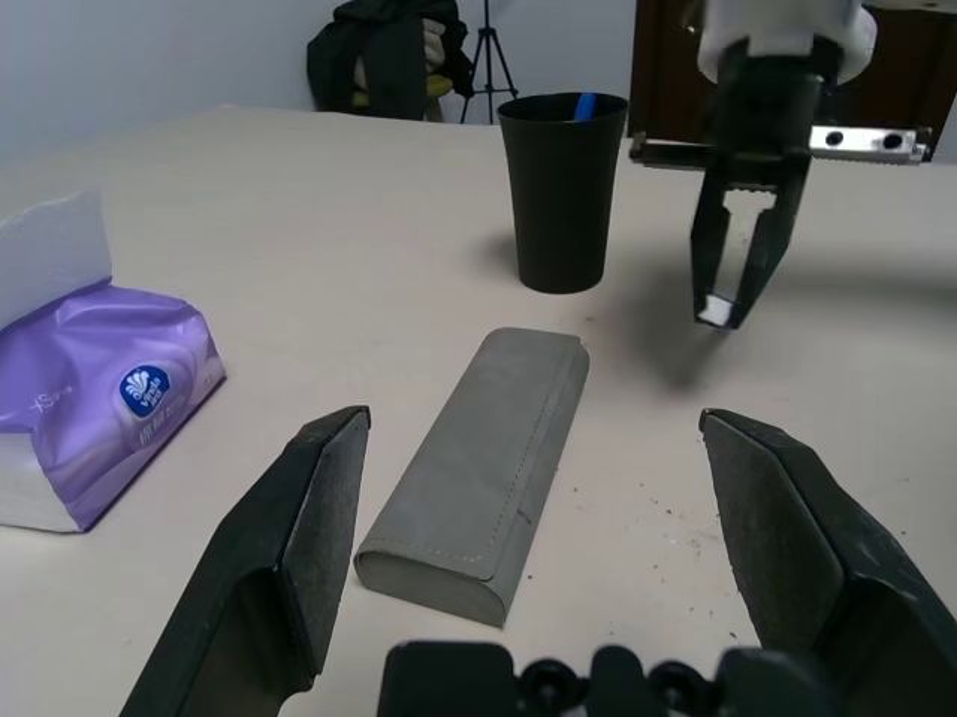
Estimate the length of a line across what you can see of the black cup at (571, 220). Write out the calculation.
Physical span: about 12.9 cm
Edge pixels: (561, 95), (578, 290)
Span in pixels = sqrt((578 - 561)^2 + (290 - 95)^2) = 196 px
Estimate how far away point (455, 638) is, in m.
0.200
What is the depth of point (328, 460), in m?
0.097
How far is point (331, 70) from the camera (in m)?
1.583
